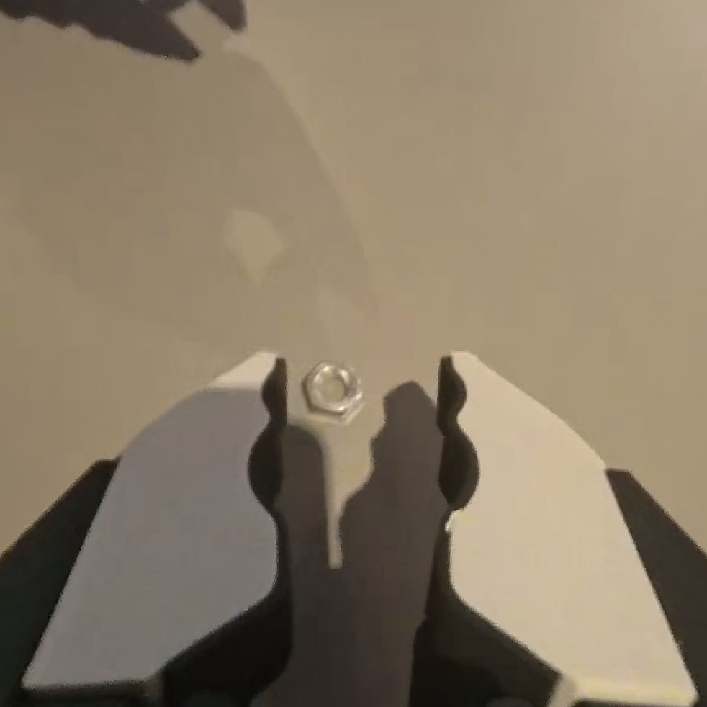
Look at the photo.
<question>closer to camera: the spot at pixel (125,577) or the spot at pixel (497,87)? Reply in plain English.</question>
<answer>From the camera's viewpoint, the closer of the spot at pixel (125,577) and the spot at pixel (497,87) is the spot at pixel (125,577).</answer>
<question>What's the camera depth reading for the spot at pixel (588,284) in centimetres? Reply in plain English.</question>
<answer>From the lens, the spot at pixel (588,284) is about 19.6 cm away.</answer>
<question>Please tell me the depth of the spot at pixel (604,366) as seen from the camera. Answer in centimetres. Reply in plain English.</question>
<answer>Measured from the camera, the spot at pixel (604,366) is 18.5 cm away.</answer>
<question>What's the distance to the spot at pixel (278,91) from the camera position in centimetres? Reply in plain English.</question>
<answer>In this image, the depth of the spot at pixel (278,91) is roughly 22.7 cm.</answer>
